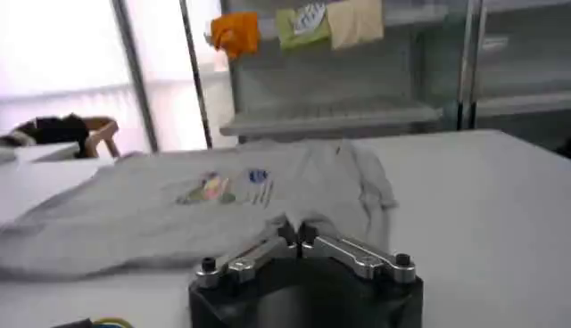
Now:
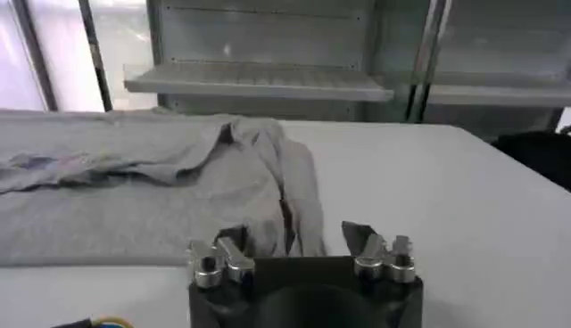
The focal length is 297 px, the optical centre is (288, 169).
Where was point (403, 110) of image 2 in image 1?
[454, 124]
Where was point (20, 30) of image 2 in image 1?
[136, 102]
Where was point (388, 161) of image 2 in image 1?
[435, 159]
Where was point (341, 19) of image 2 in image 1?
[387, 55]
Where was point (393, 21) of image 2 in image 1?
[435, 51]
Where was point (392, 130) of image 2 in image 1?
[438, 139]
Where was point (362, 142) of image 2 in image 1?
[415, 149]
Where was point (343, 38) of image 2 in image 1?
[391, 71]
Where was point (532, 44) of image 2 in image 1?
out of view
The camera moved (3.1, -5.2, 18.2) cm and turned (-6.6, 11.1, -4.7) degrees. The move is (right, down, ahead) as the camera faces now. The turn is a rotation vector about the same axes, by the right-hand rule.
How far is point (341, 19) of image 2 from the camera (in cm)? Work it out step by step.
Match in image 1: (387, 55)
Lens distortion: small
With the camera's turn undone = (387, 55) rotated by (6.6, -11.1, 4.7) degrees = (340, 27)
Parallax in y = 27 - 19 = 8 px, too small to triangulate
Depth by eye ≈ 124.4 cm
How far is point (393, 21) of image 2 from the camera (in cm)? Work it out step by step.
Match in image 1: (435, 51)
Lens distortion: small
With the camera's turn undone = (435, 51) rotated by (6.6, -11.1, 4.7) degrees = (384, 30)
Parallax in x = 384 - 393 = -9 px, too small to triangulate
Depth by eye ≈ 107.5 cm
